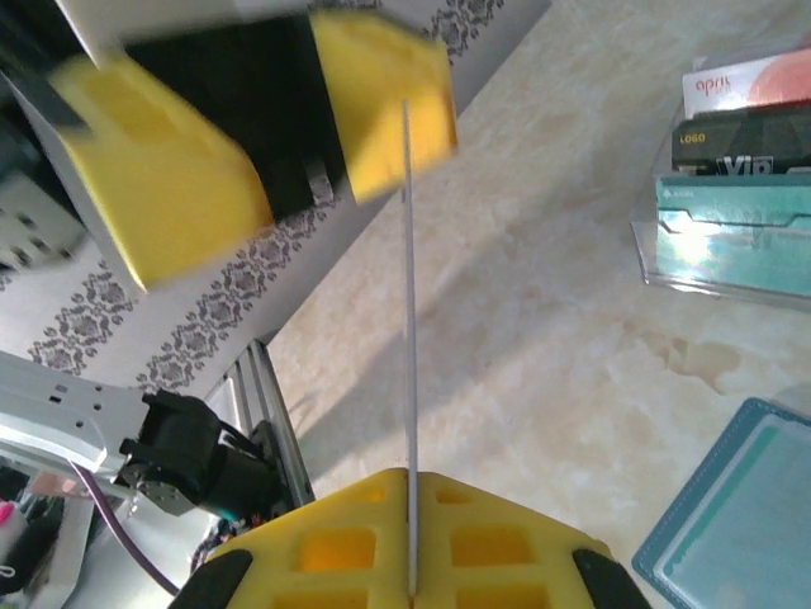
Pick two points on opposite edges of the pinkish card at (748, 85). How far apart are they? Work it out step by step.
Actual size ~ 2.4 cm
Edges: (745, 63), (751, 107)
Size in the image = sqrt((751 - 745)**2 + (107 - 63)**2) = 44 px
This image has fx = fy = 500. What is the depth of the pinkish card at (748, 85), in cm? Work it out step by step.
Distance = focal length * actual size / size in the image = 500 * 2.4 / 44 = 27.3 cm
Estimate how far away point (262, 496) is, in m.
0.479
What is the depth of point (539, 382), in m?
0.350
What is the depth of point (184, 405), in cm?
45.1
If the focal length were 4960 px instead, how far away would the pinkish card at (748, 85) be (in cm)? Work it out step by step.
Distance = focal length * actual size / size in the image = 4960 * 2.4 / 44 = 270.5 cm
